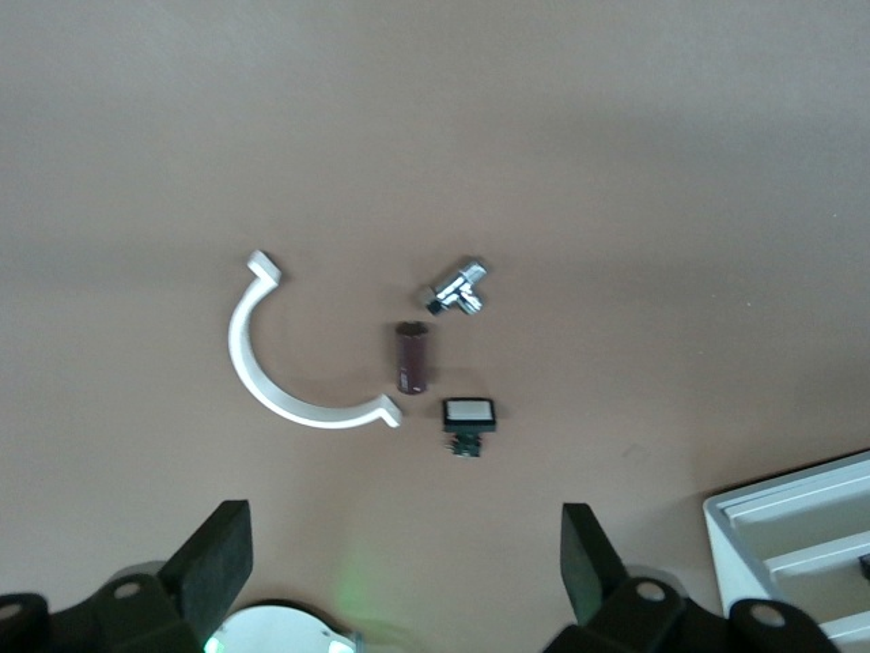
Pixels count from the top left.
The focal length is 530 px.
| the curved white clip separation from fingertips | 356 millimetres |
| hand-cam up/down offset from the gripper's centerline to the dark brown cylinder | up: 35 millimetres |
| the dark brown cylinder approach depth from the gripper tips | 296 millimetres |
